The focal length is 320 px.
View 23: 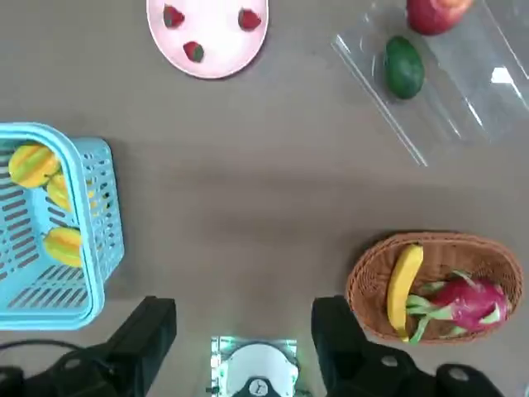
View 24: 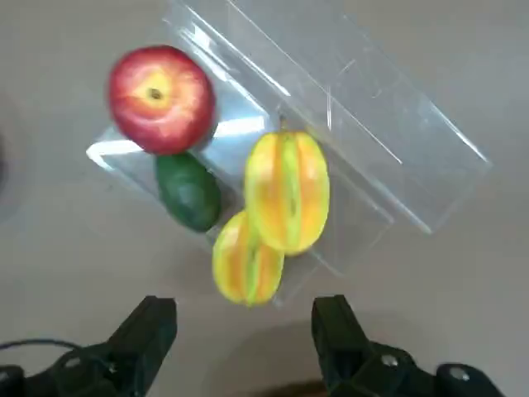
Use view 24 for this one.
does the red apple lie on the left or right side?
left

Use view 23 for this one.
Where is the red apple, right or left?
right

